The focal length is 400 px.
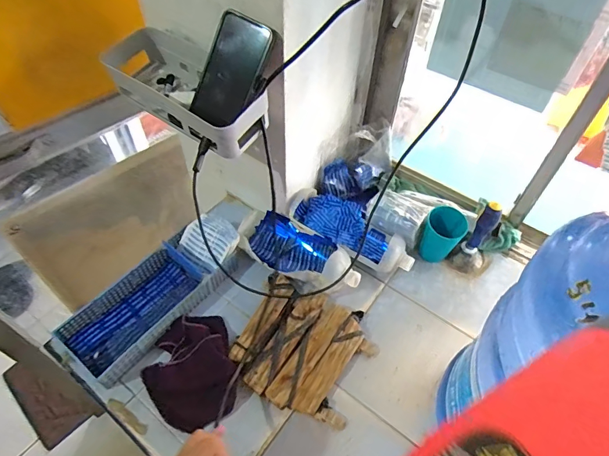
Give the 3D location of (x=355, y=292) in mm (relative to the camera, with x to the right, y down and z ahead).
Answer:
(92, 115, 729)

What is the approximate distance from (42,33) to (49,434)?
1.416 meters

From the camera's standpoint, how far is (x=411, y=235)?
0.724 metres

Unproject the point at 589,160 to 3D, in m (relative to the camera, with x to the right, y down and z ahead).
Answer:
(1.248, -0.294, 1.757)

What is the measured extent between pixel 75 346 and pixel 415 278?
1.958ft

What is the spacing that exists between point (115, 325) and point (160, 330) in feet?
0.292

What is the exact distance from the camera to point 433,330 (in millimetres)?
700

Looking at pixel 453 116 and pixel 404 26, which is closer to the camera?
pixel 404 26

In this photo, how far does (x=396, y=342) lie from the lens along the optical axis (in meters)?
0.688

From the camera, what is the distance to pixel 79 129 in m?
0.787

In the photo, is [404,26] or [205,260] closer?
[404,26]

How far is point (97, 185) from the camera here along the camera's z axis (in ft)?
3.033

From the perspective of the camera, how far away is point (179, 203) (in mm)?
1092

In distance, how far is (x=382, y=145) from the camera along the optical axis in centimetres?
83.8

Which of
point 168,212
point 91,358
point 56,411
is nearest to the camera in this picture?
point 91,358

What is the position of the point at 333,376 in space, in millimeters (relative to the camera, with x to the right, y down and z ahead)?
(46, 229, 632)

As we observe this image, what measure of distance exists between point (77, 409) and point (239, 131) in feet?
4.867

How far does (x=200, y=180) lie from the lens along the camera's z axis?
894 millimetres

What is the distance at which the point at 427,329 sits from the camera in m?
0.703

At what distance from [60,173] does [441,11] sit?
2.573 feet

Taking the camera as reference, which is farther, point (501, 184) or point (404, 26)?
point (501, 184)

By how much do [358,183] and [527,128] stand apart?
0.337 metres

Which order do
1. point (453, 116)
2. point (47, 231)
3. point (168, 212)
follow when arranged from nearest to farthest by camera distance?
point (453, 116), point (47, 231), point (168, 212)
